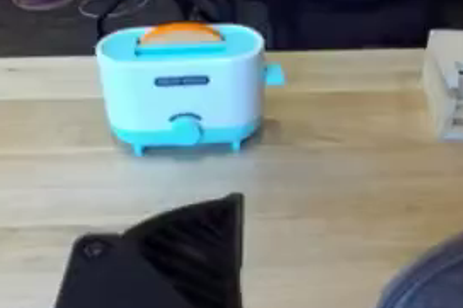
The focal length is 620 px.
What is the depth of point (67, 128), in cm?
55.6
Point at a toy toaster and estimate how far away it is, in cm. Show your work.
Pixel: (188, 74)
Opposite edges: (188, 22), (192, 144)
Size in the image = sqrt((192 - 188)**2 + (144 - 22)**2) = 122 px
Actual size ~ 10.2 cm
Depth = focal length * actual size / size in the image = 620 * 10.2 / 122 = 51.8 cm
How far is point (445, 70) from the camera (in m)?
0.535
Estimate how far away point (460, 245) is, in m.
0.319
